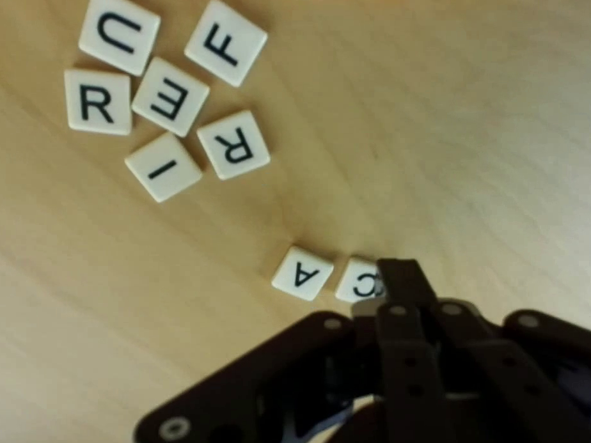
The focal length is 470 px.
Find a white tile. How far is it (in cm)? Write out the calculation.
Location: (228, 39)
Edges: (197, 25), (254, 60)
Apparent size = sqrt((254 - 197)**2 + (60 - 25)**2) = 67 px
True size ~ 1.9 cm
Distance = focal length * true size / apparent size = 470 * 1.9 / 67 = 13.3 cm
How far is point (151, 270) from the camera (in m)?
0.179
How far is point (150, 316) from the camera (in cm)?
18.8
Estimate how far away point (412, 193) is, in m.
0.175
